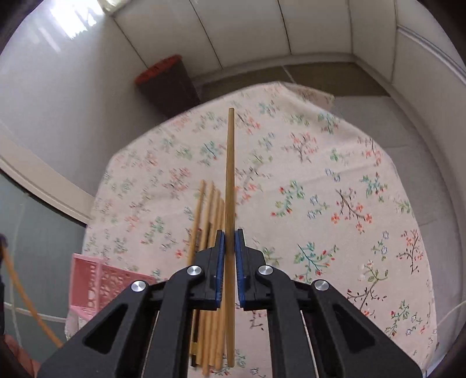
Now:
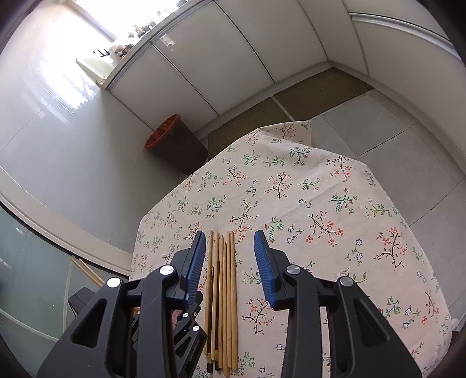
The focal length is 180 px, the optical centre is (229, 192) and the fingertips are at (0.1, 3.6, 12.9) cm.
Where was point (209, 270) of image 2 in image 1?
[193, 233]
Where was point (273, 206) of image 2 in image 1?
[292, 168]
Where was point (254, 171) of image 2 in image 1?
[271, 123]
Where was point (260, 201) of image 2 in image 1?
[276, 158]
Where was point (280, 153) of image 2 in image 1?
[305, 113]
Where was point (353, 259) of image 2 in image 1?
[378, 252]
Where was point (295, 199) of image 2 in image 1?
[320, 167]
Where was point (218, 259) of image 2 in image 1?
[208, 220]
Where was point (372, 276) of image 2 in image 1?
[392, 275]
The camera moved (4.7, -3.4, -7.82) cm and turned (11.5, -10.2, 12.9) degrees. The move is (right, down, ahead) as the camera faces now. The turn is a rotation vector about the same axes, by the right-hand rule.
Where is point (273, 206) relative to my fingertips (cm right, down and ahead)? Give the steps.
Match in image 1: (292, 168)
Lens distortion: small
Corrected for the turn = (292, 168) rotated by (-11.5, 10.2, -12.9) degrees = (326, 186)
Shift in x = 326 − 273 = 53 px
Pixels from centre = 326 − 229 = 97 px
Depth = (focal length × move right − pixels from centre × move ahead) ÷ shift = (180 × 4.7 − 97 × (-7.82)) ÷ 53 = (846 − (-758.54)) ÷ 53 = 1604.54 ÷ 53 = 30.3 cm
Right of the camera = (x − centre x) × depth ÷ focal length = (273 − 229) × 30.3 ÷ 180 = 7.4 cm
Down from the camera = (y − centre y) × depth ÷ focal length = (206 − 192) × 30.3 ÷ 180 = 2.4 cm
Offset = (right, down, depth) − fingertips = (7.4, 2.4, 30.3) − (0.1, 3.6, 12.9) = (7.3, -1.2, 17.4) cm
Would the fingertips close on that exact spot? no
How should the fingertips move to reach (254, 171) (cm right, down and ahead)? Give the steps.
Match in image 1: (271, 123)
Lens distortion: small
Corrected for the turn = (271, 123) rotated by (-11.5, 10.2, -12.9) degrees = (290, 148)
Shift in x = 290 − 254 = 36 px
Pixels from centre = 290 − 229 = 61 px
Depth = (focal length × move right − pixels from centre × move ahead) ÷ shift = (180 × 4.7 − 61 × (-7.82)) ÷ 36 = (846 − (-477.02)) ÷ 36 = 1323.02 ÷ 36 = 36.8 cm
Right of the camera = (x − centre x) × depth ÷ focal length = (254 − 229) × 36.8 ÷ 180 = 5.1 cm
Down from the camera = (y − centre y) × depth ÷ focal length = (171 − 192) × 36.8 ÷ 180 = -4.3 cm
Offset = (right, down, depth) − fingertips = (5.1, -4.3, 36.8) − (0.1, 3.6, 12.9) = (5.0, -7.9, 23.9) cm
Would the fingertips close on that exact spot? no
